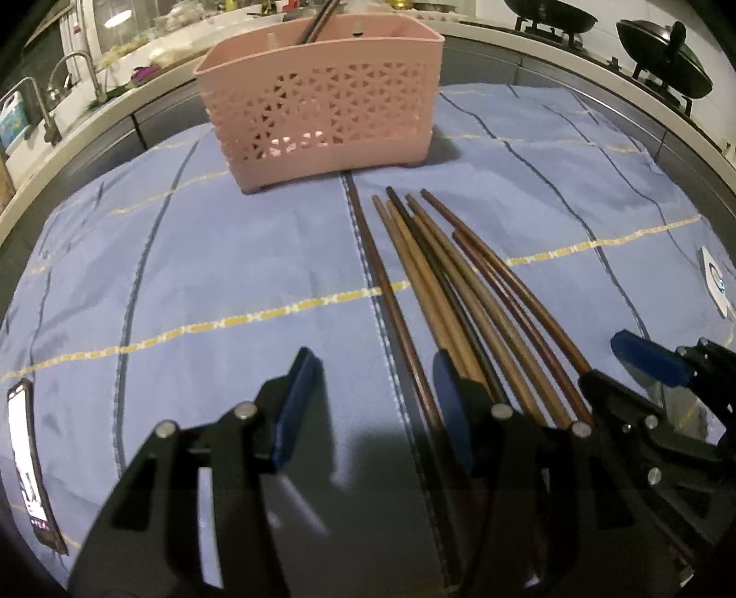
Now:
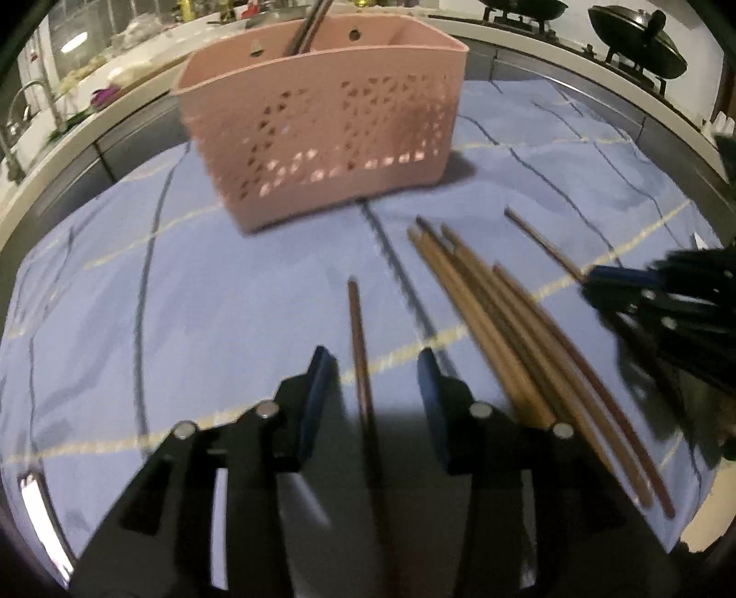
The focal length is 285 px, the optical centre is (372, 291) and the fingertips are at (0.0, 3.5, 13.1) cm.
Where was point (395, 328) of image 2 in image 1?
[349, 274]
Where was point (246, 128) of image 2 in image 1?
[250, 103]
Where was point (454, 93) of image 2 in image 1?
[430, 79]
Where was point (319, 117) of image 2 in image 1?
[309, 98]
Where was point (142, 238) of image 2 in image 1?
[162, 193]
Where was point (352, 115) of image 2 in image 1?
[338, 96]
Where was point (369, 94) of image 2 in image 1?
[352, 79]
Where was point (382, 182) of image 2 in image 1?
[365, 157]
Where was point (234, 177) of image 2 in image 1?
[238, 143]
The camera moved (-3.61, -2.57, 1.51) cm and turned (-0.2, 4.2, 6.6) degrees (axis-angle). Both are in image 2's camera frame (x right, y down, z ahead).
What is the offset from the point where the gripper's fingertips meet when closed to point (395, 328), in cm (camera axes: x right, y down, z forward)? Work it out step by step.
In image 1: (349, 274)
Lens distortion: small
Without the rotation = (349, 274) rotated by (0.2, -4.2, -6.6) degrees = (326, 277)
Parallax in x = 326 - 395 = -69 px
Pixels from centre = 326 - 372 = -46 px
Depth = (focal length · move right - pixels from centre · move ahead) / parallax = (285 · (-3.61) - (-46) · 1.51) / (-69) = (-1028.85 - (-69.46)) / (-69) = -959.39 / (-69) = 13.9 cm
Right of the camera = (x - centre x) · depth / focal length = (395 - 372) · 13.9 / 285 = 1.1 cm
Down from the camera = (y - centre y) · depth / focal length = (328 - 291) · 13.9 / 285 = 1.8 cm
Offset = (right, down, depth) - fingertips = (1.1, 1.8, 13.9) - (0.0, 3.5, 13.1) = (1.1, -1.7, 0.8) cm
Would closing now pinch that exact spot? maybe
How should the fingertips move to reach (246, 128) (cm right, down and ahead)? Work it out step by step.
In image 1: (250, 103)
Lens distortion: too large to triangulate
Estimated depth ≈ 11.4 cm
Right of the camera ≈ -6.3 cm
Down from the camera ≈ -8.0 cm
Offset = (right, down, depth) - fingertips = (-6.3, -8.0, 11.4) - (0.0, 3.5, 13.1) = (-6.3, -11.5, -1.7) cm
Would closing now pinch that exact spot? no
